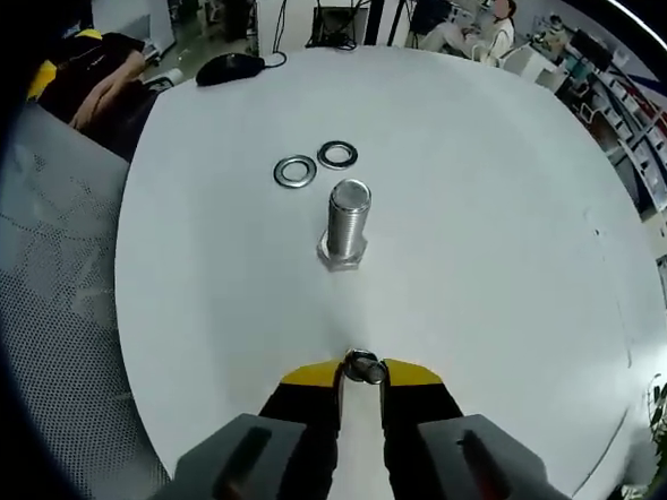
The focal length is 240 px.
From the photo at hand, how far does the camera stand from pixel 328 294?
0.148 metres

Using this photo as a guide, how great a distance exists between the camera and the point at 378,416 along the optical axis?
11.7 centimetres

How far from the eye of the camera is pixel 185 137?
20.8 centimetres

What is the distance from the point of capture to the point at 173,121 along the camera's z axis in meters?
0.223

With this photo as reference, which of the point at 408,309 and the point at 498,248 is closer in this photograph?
the point at 408,309

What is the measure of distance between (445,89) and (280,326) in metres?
0.385

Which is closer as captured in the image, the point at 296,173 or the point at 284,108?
the point at 296,173

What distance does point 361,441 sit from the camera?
0.361ft

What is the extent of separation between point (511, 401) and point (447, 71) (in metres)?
0.509

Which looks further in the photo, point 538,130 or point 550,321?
point 538,130

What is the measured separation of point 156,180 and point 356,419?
26.3cm

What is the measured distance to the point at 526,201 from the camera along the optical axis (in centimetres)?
19.6

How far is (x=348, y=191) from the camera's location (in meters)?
0.102

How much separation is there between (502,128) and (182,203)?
0.407 m

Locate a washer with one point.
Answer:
(361, 367)

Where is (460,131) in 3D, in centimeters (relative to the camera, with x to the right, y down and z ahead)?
(14.8, -14.4, 23.1)

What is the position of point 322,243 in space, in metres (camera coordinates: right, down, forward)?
(-0.007, -0.004, 0.154)

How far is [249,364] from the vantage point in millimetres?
128
